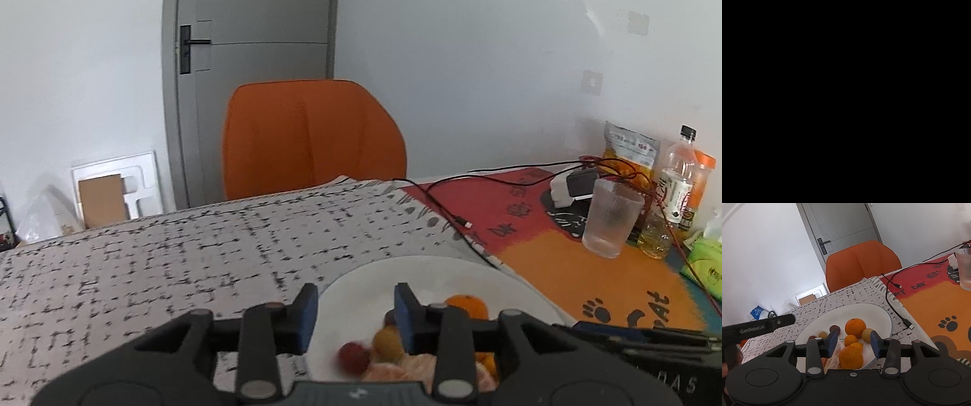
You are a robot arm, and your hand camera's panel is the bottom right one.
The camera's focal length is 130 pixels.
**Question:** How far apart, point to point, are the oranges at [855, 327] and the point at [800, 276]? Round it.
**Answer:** 1.7 meters

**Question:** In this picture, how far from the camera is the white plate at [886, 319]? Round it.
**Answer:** 0.2 meters

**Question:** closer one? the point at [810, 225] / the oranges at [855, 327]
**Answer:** the oranges at [855, 327]

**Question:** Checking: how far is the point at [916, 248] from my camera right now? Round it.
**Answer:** 0.9 meters

